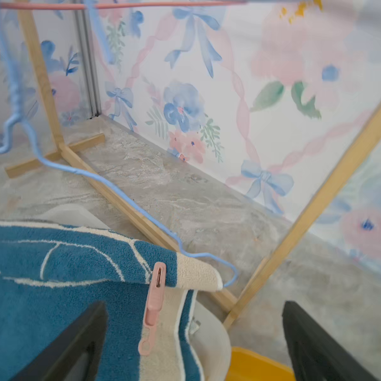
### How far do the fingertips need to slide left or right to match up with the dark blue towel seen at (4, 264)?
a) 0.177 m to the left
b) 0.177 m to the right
a

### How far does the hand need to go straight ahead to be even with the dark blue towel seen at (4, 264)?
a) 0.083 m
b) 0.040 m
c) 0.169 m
a

